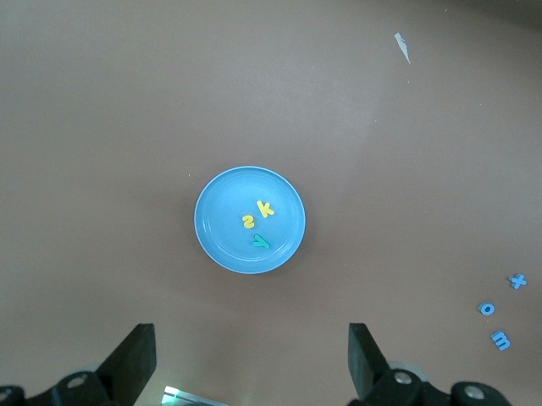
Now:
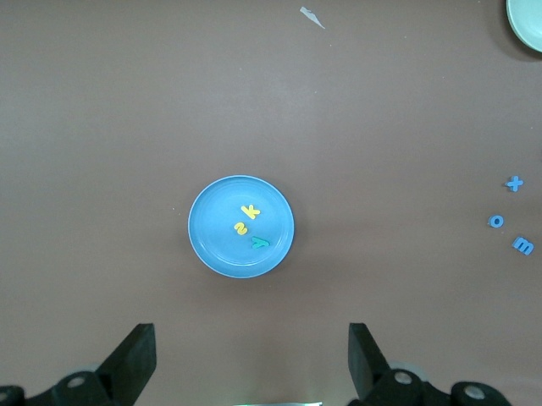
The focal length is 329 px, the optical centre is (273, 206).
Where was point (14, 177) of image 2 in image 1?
[38, 77]
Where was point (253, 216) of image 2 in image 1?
[266, 214]
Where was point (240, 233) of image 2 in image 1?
[246, 225]
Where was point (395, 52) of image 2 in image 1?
[464, 114]
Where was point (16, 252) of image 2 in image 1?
[9, 154]
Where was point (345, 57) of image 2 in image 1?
[416, 99]
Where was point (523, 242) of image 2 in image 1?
[502, 337]
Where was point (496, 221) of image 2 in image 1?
[487, 309]
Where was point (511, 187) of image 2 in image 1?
[514, 283]
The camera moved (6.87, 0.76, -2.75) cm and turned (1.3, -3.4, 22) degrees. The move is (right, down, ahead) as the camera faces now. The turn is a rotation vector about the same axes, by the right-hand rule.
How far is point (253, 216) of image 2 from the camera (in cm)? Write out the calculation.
Same point in image 1: (266, 214)
Lens distortion: small
Without the rotation = (266, 214) rotated by (-1.3, 3.4, -22) degrees = (290, 220)
Disparity in x = 290 - 253 = 37 px
Pixels from centre = 290 - 273 = 17 px
Depth = (focal length * move right - pixels from centre * move ahead) / disparity = (329 * 6.87 - 17 * (-2.75)) / 37 = (2260.23 - (-46.75)) / 37 = 2306.98 / 37 = 62.4 cm
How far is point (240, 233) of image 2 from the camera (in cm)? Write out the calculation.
Same point in image 1: (246, 225)
Lens distortion: small
Without the rotation = (246, 225) rotated by (-1.3, 3.4, -22) degrees = (276, 237)
Disparity in x = 276 - 240 = 36 px
Pixels from centre = 276 - 273 = 3 px
Depth = (focal length * move right - pixels from centre * move ahead) / disparity = (329 * 6.87 - 3 * (-2.75)) / 36 = (2260.23 - (-8.25)) / 36 = 2268.48 / 36 = 63.0 cm
